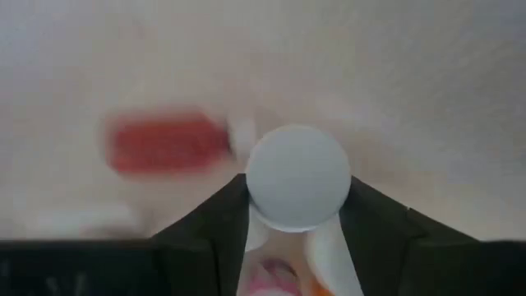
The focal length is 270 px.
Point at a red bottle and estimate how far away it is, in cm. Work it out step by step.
Position in the image: (165, 146)
Edge pixels: (105, 147), (229, 138)
Size in the image = sqrt((229 - 105)**2 + (147 - 138)**2) = 124 px
Real size ~ 10.0 cm
Depth = focal length * real size / size in the image = 270 * 10.0 / 124 = 21.8 cm
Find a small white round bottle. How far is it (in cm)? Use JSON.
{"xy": [297, 176], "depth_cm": 9.1}
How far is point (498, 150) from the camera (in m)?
0.201
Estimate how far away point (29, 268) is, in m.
0.038
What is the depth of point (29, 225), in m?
0.207
